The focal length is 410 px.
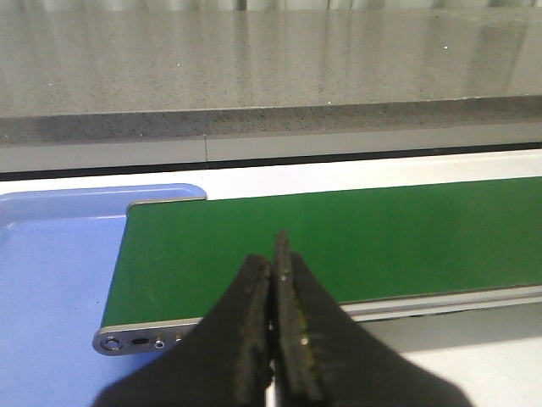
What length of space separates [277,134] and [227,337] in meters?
0.527

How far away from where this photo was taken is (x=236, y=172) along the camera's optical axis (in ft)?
1.977

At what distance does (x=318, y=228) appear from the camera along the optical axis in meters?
0.398

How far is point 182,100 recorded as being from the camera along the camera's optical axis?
0.583m

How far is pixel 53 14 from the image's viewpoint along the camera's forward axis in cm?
101.9

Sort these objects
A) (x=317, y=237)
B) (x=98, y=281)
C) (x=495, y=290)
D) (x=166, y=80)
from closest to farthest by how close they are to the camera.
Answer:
1. (x=495, y=290)
2. (x=317, y=237)
3. (x=98, y=281)
4. (x=166, y=80)

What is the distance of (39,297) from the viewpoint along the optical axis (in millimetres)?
405

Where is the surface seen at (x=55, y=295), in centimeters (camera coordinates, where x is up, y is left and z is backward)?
(-10.8, 21.0, -40.7)

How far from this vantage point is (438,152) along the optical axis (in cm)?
65.0

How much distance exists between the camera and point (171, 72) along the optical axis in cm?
68.1

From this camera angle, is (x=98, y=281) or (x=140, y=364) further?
(x=98, y=281)

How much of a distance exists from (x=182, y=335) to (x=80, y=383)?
0.104m

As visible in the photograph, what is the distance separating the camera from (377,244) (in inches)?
14.91

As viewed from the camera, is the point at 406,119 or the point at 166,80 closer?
the point at 406,119

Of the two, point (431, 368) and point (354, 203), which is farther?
point (354, 203)

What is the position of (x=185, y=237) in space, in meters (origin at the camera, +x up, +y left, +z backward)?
(-0.049, 0.080, -0.383)

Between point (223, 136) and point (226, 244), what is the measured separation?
24.4cm

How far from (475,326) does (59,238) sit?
44.6 centimetres

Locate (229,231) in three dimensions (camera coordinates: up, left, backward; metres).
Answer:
(-0.044, 0.040, -0.393)

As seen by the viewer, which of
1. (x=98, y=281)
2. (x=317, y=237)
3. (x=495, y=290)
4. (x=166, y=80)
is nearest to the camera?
(x=495, y=290)

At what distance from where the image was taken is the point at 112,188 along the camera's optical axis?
0.508 metres

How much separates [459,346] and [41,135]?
540 mm

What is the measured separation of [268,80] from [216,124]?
5.39 inches
